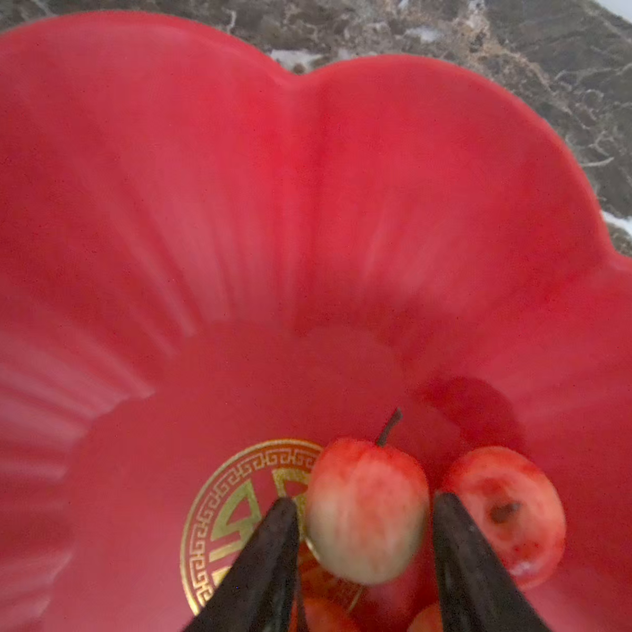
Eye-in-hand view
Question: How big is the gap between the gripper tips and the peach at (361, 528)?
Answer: About 0.009 meters straight-line.

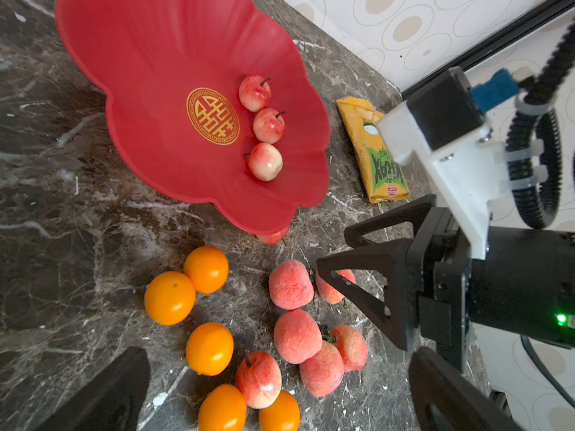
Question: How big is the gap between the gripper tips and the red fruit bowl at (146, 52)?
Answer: About 0.258 meters straight-line.

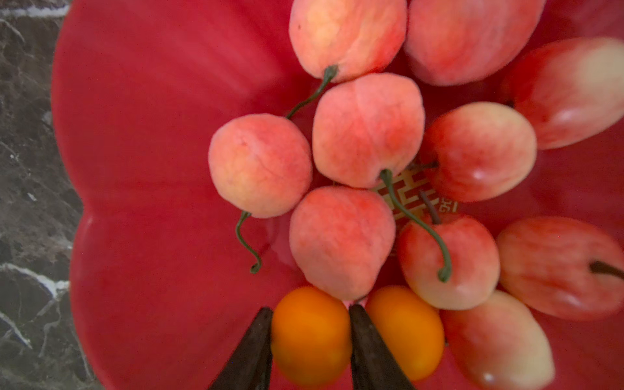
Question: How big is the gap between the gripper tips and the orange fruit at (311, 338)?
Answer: About 0.021 meters straight-line.

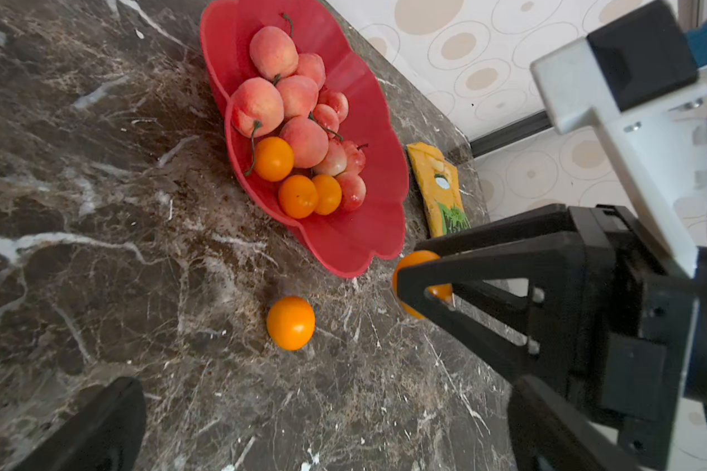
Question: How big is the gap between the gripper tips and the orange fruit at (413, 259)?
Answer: About 0.114 meters straight-line.

